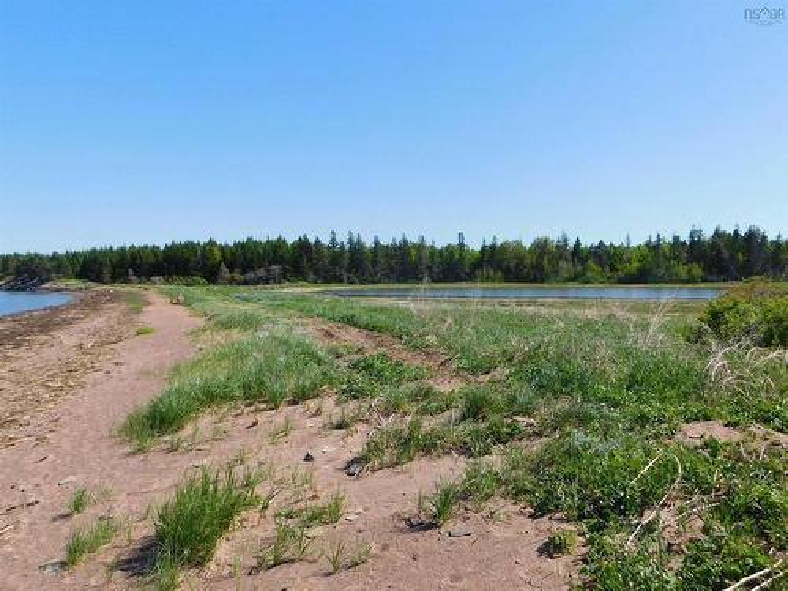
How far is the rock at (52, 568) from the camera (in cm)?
469.9
